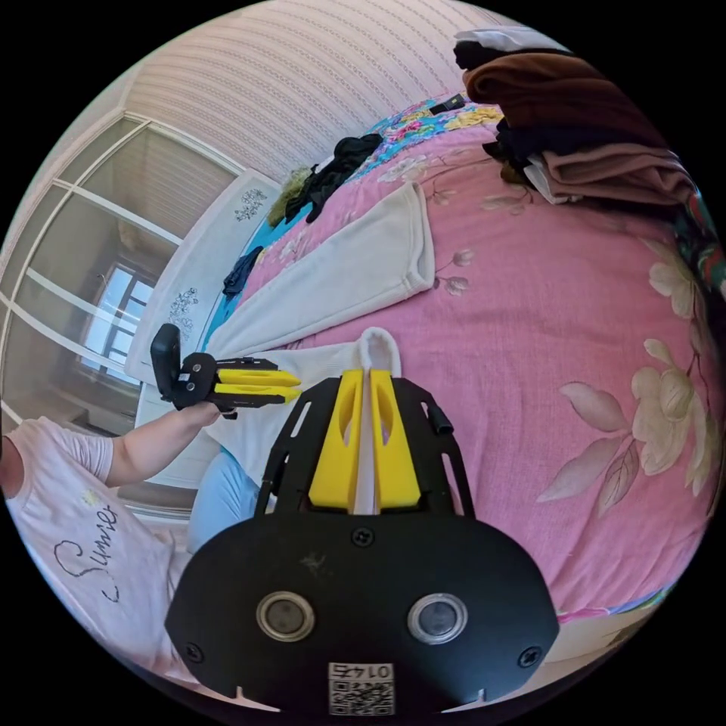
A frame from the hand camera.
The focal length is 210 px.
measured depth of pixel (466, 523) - 4 centimetres
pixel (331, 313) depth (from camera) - 27 centimetres
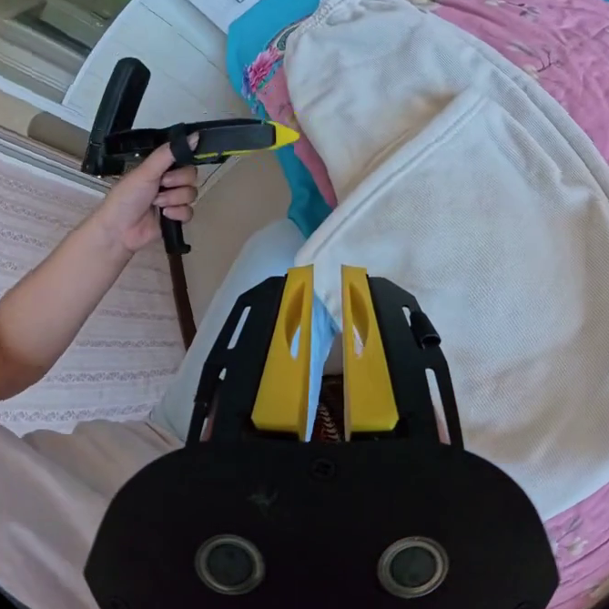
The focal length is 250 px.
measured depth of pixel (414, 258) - 18 centimetres
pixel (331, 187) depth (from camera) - 26 centimetres
